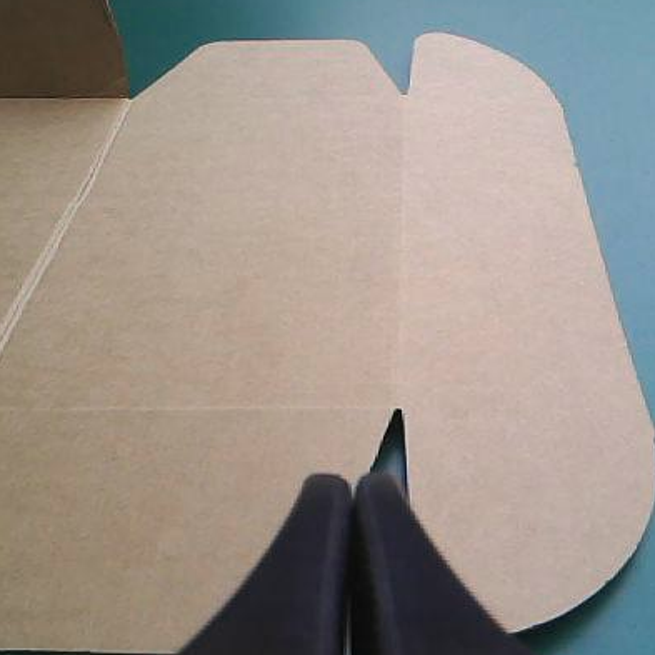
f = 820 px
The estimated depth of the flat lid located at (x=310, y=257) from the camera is 42.1 centimeters.
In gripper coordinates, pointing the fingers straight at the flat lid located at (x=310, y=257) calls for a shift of 1.8 centimeters left and 4.8 centimeters down.
